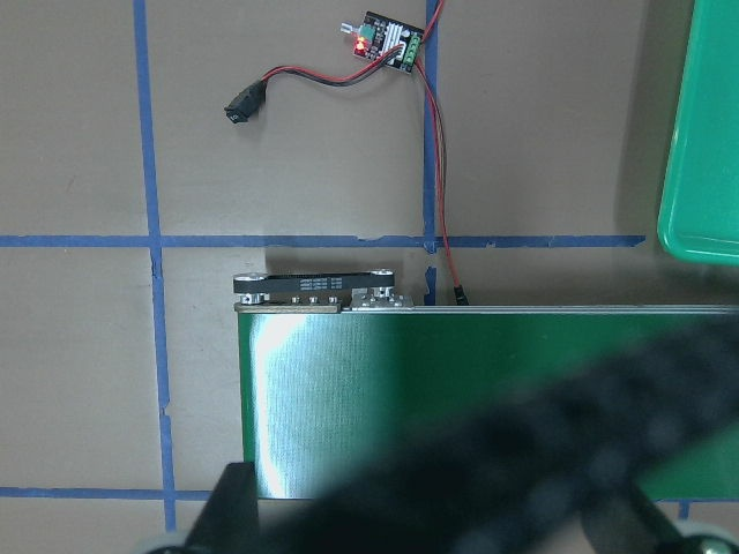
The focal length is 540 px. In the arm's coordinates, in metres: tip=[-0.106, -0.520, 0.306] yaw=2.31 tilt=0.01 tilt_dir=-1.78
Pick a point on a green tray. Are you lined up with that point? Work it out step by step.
Green tray: at (699, 214)
Spot straight below the gripper: (393, 322)
Offset right in the image ≈ 0.263 m
Offset up in the image ≈ 0.075 m
Image right, in the arm's axes = (cos(yaw), sin(yaw)) = (cos(2.31), sin(2.31)) = (-0.674, 0.739)
Image up, in the arm's axes = (-sin(yaw), cos(yaw)) = (-0.739, -0.674)
Move = offset right · image right + offset up · image up = 0.263 · (-0.674, 0.739) + 0.075 · (-0.739, -0.674) = (-0.233, 0.144) m
Goal = tip + move = (-0.106, -0.520) + (-0.233, 0.144) = (-0.339, -0.376) m
Distance to move = √((-0.233)² + 0.144²) = 0.274 m
Lined up (within 0.02 m)? 0.274 ≥ 0.02, so no
